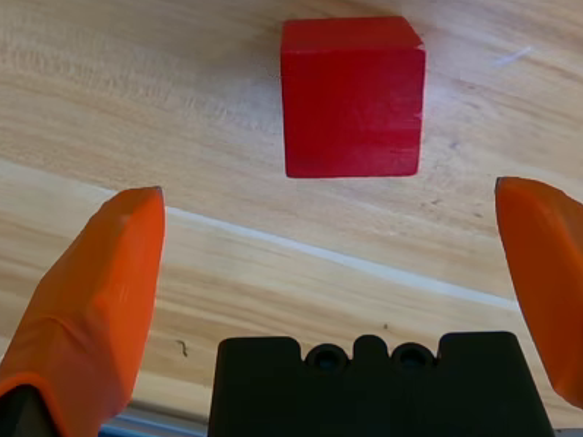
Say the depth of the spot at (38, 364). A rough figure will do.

3 in.

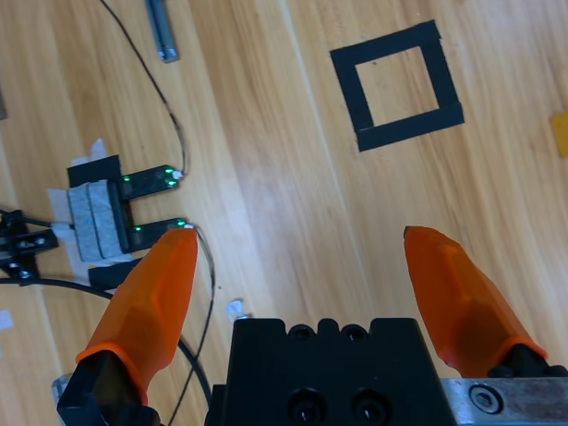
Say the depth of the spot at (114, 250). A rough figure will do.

14 in.

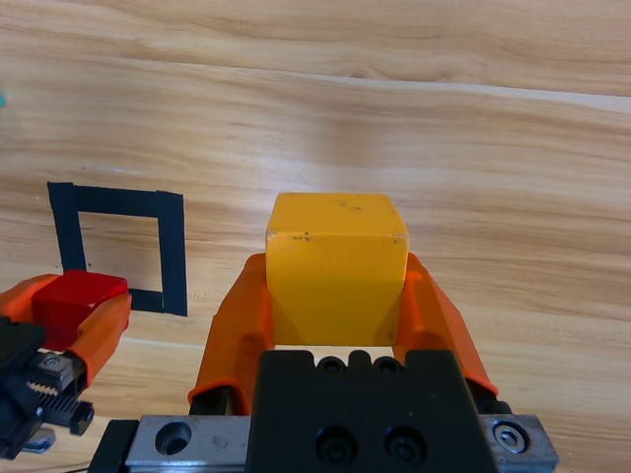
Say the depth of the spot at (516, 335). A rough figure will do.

12 in.

